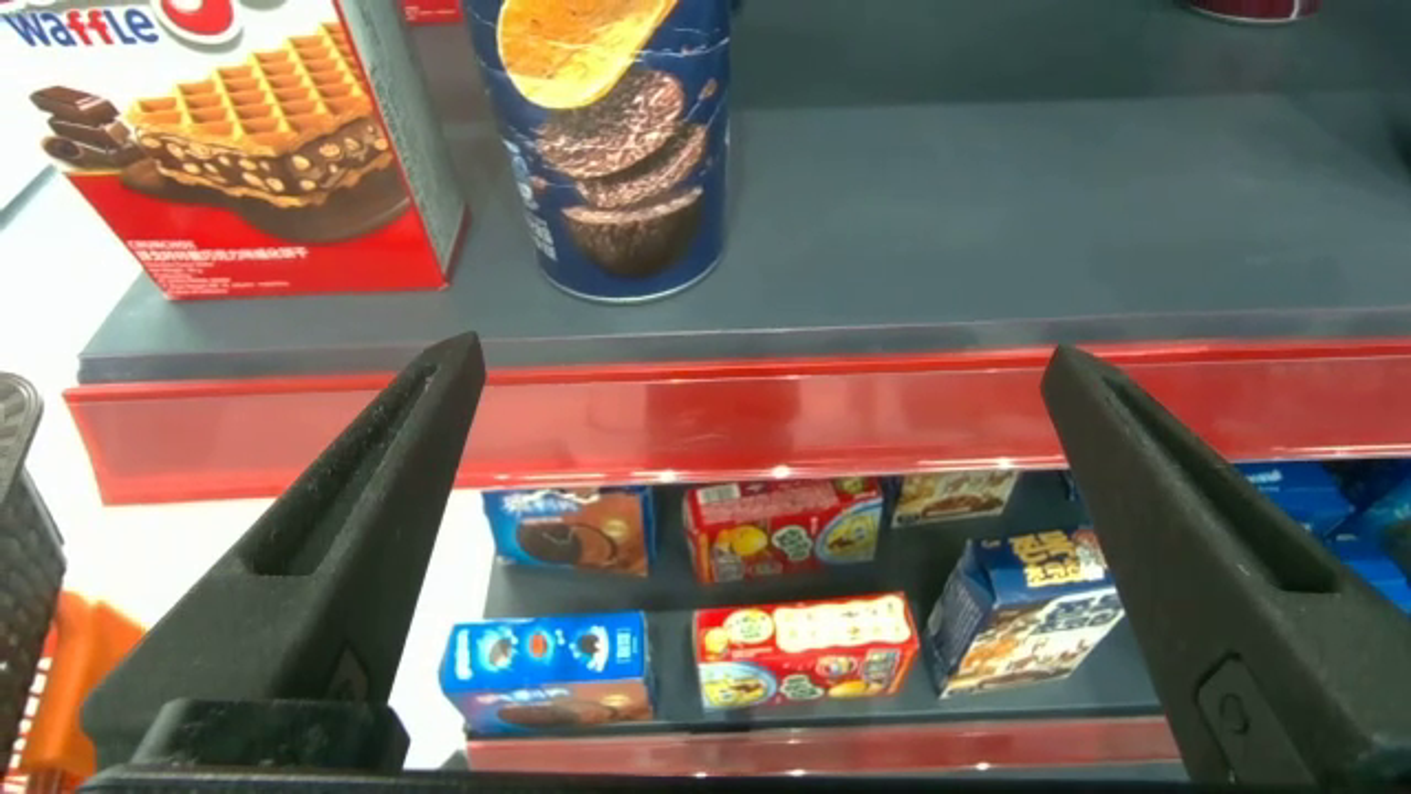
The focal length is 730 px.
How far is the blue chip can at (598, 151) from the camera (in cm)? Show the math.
Actual span ≈ 6.3 cm
Edges: (508, 151), (726, 151)
Span in the image = 726 − 508 = 218 px
Depth = focal length × actual span ÷ span in the image = 730 × 6.3 ÷ 218 = 21.1 cm
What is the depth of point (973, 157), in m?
0.284
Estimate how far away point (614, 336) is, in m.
0.230
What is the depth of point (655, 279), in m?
0.233
